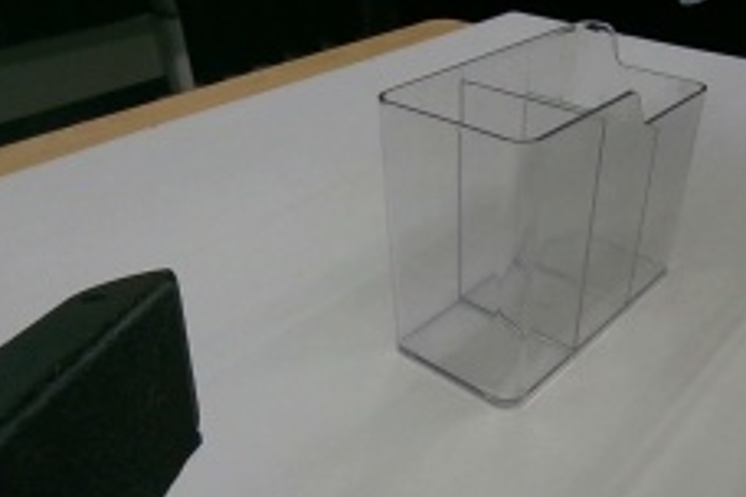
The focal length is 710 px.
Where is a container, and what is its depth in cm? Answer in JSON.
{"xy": [534, 210], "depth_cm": 21.3}
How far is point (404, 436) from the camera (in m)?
0.25
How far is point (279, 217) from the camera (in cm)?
37.4
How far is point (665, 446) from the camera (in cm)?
24.3
